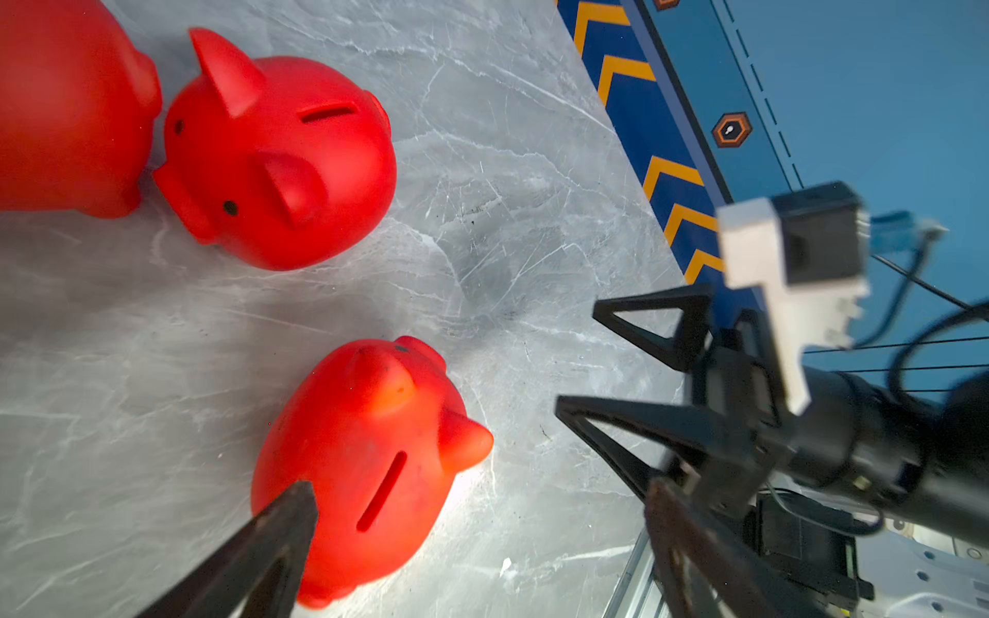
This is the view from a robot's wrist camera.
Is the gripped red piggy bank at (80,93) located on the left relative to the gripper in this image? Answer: yes
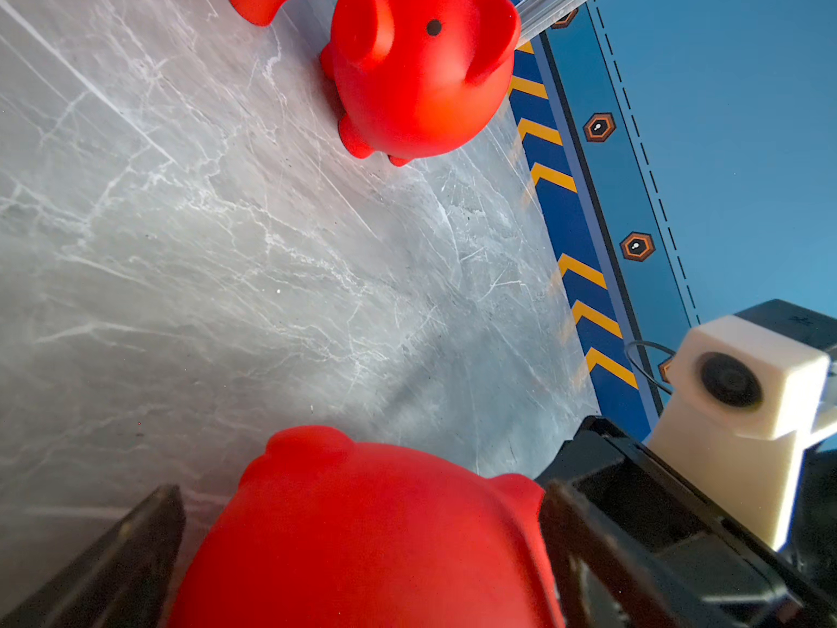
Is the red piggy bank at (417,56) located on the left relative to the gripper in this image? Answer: no
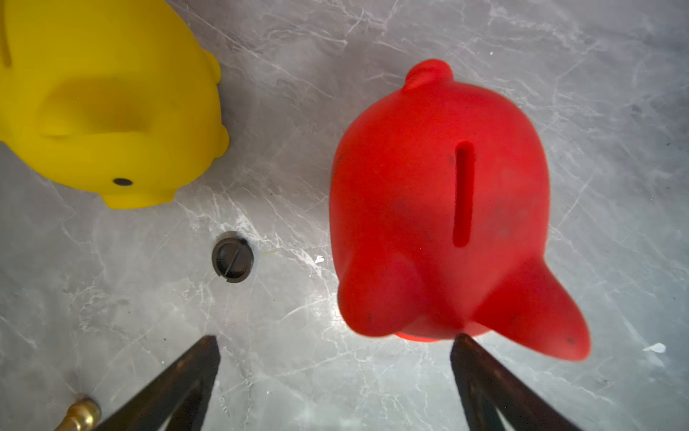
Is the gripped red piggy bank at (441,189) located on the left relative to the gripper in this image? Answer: no
